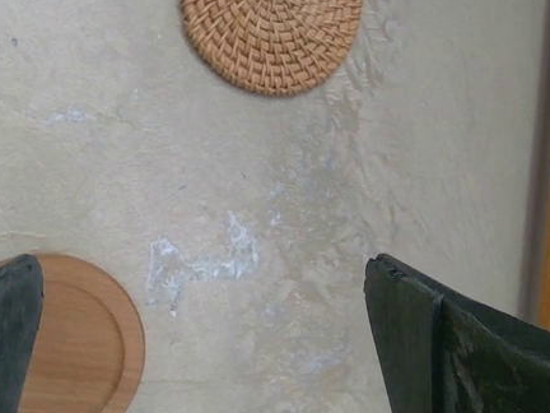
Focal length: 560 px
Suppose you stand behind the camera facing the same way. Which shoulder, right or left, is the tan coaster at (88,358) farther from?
right
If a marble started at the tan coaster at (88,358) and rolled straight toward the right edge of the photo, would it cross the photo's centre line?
yes
